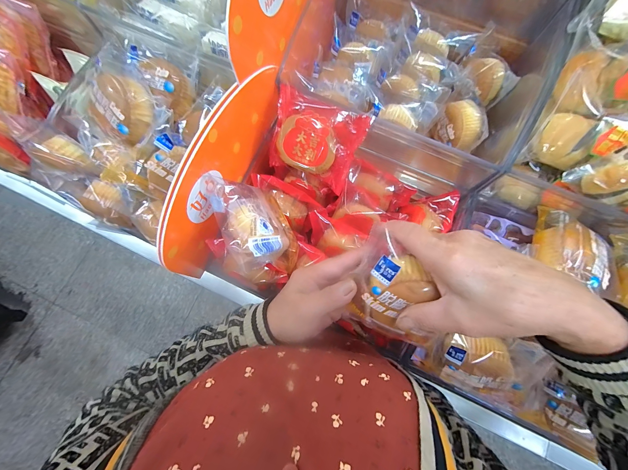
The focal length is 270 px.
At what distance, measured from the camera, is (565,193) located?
0.326m

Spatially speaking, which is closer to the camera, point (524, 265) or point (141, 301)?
point (524, 265)

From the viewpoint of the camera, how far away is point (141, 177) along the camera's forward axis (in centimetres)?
32.3

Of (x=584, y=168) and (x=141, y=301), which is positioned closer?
(x=584, y=168)

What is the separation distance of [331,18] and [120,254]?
1.401m

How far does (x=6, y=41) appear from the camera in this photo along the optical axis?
42.2 centimetres

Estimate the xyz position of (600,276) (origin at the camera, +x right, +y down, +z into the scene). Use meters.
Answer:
(0.309, 0.045, 0.291)

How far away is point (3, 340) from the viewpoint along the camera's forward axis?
119.9 cm

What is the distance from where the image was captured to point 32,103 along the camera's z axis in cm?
47.7

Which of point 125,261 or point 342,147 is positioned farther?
point 125,261

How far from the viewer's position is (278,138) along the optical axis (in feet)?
1.135

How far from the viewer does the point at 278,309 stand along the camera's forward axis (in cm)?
26.3

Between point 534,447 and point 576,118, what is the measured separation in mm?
490

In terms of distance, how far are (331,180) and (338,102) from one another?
0.123 m

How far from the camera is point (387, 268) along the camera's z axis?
222mm

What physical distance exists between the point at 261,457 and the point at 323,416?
47 mm

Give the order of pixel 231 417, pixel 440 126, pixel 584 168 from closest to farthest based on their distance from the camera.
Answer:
pixel 231 417, pixel 584 168, pixel 440 126

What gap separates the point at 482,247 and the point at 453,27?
41.8 cm

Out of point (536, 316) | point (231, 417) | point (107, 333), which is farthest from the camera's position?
point (107, 333)

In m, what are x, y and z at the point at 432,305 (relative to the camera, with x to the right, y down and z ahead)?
(0.093, 0.056, 0.212)

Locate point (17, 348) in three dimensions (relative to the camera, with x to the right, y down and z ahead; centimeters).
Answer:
(-133.6, 51.2, 121.2)

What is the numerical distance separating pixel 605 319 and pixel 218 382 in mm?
269

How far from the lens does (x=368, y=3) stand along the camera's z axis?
436mm
